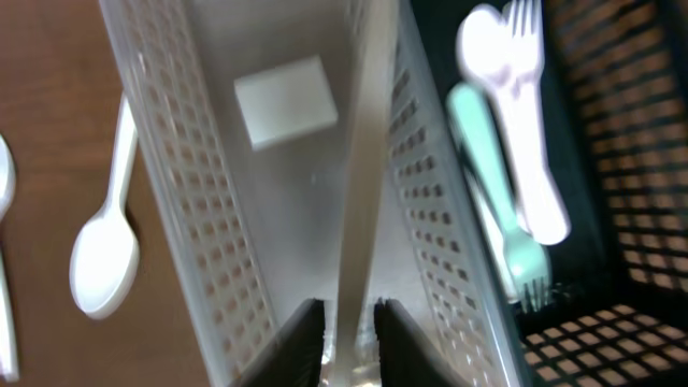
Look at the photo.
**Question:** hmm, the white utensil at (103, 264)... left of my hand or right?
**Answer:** left

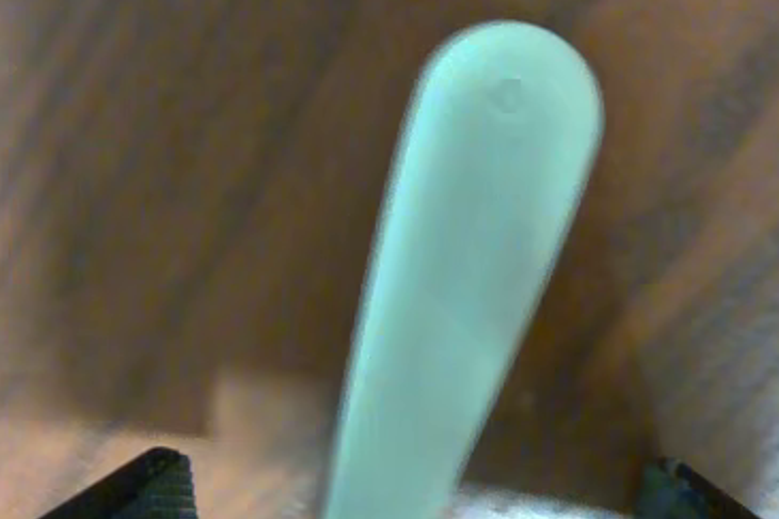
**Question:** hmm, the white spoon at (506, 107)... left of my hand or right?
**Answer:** right

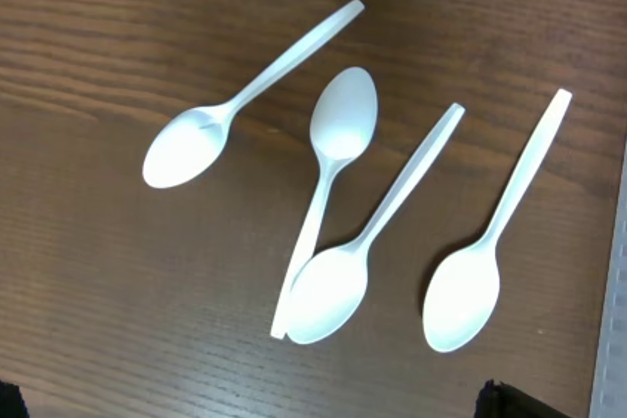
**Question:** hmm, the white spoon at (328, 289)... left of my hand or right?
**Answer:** right

